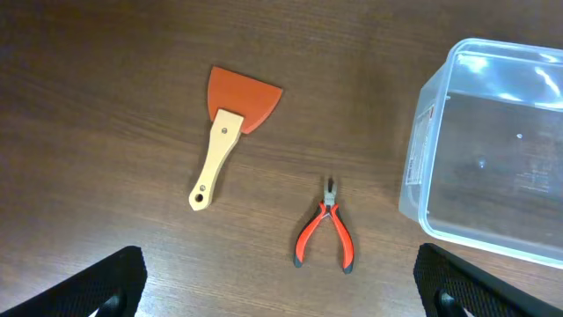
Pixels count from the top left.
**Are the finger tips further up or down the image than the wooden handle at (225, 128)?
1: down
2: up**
1

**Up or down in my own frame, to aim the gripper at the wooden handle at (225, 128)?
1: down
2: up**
1

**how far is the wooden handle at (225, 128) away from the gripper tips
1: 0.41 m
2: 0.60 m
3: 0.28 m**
3

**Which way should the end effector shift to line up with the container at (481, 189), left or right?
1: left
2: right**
2

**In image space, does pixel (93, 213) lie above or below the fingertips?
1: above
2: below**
1

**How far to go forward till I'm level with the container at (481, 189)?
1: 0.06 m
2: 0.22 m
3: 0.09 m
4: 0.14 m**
2

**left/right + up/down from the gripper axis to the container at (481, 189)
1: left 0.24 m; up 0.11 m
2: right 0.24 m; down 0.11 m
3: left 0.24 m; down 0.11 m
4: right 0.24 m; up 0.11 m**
2

